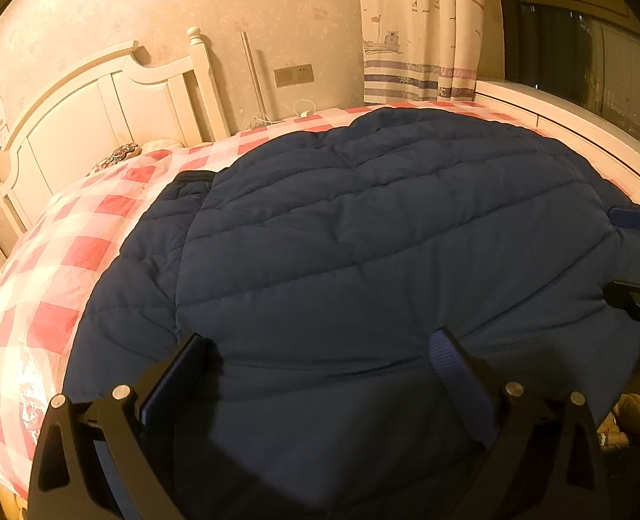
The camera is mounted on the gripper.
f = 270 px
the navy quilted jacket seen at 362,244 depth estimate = 12 cm
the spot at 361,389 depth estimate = 9 cm
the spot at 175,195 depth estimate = 22 cm
